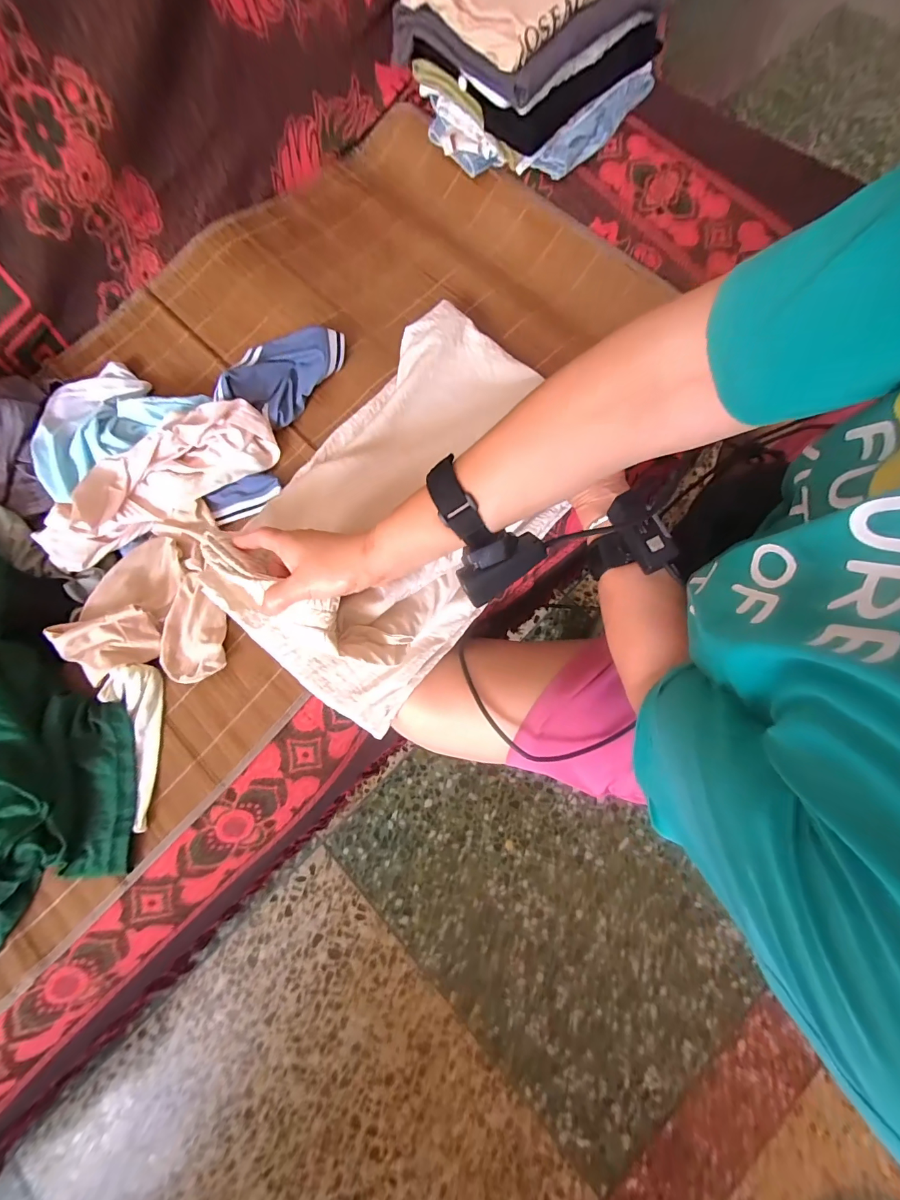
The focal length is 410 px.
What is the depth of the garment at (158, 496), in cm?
48.0
